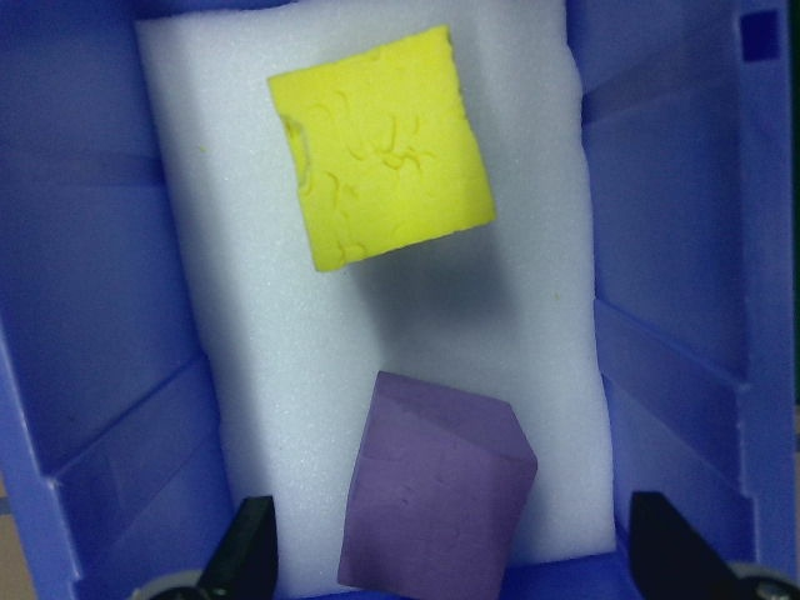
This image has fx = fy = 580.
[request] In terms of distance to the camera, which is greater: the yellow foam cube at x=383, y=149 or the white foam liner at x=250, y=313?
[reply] The white foam liner.
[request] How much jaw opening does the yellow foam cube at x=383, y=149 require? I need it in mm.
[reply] 54 mm.
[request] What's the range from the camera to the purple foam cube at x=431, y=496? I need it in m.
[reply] 0.198 m.
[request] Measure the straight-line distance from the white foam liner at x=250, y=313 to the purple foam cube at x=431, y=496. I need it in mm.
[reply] 107 mm.
